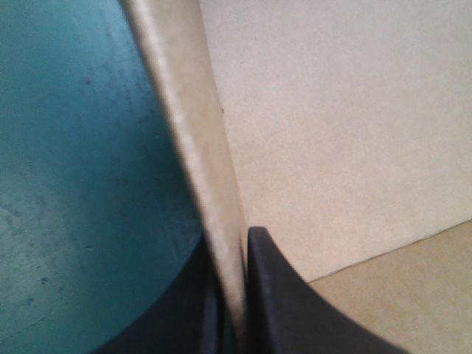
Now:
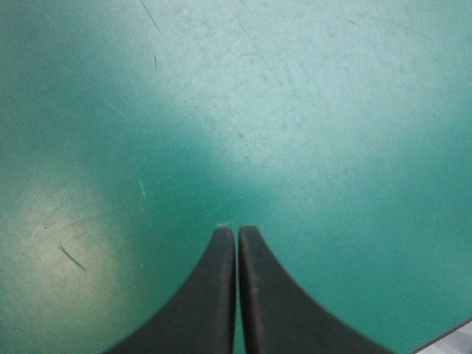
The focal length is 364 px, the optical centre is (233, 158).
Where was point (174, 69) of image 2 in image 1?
out of view
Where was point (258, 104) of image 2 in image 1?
out of view
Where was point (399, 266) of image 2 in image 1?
out of view
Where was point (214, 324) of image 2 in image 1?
on the gripper
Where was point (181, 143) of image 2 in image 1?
out of view
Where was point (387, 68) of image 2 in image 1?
out of view
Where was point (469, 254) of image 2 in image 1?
out of view
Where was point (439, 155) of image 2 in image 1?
out of view
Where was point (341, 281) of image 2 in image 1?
out of view
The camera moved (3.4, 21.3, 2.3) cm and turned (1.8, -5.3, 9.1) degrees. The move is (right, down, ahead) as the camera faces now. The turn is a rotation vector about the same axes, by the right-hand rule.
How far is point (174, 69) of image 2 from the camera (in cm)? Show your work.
In image 1: out of view, so can't triangulate
Depth by eye ≈ 20.5 cm
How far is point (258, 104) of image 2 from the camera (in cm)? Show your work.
In image 1: out of view, so can't triangulate
Depth by eye ≈ 21.1 cm
